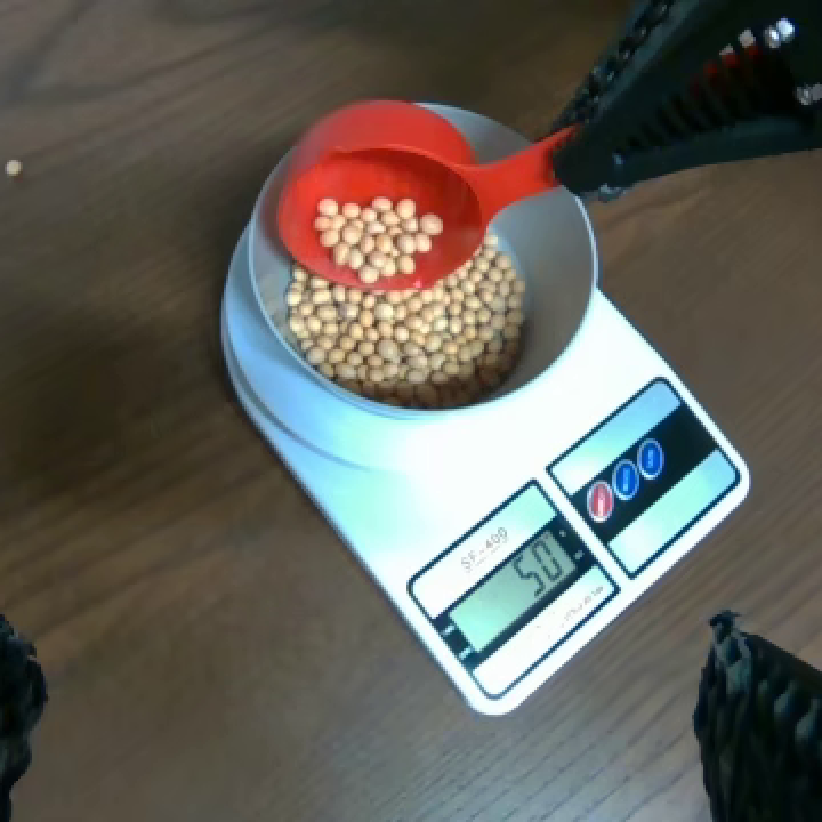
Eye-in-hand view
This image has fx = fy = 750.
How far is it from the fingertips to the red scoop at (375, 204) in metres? The gap is 0.169 metres.
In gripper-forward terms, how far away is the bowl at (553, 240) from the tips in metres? Roughly 0.205 metres.
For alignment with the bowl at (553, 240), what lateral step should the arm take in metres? About 0.066 metres right, I think.
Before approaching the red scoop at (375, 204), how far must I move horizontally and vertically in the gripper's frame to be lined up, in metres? The gripper should go 0.001 metres right and 0.028 metres up.
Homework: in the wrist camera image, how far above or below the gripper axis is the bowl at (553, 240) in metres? 0.008 metres up in the wrist view.
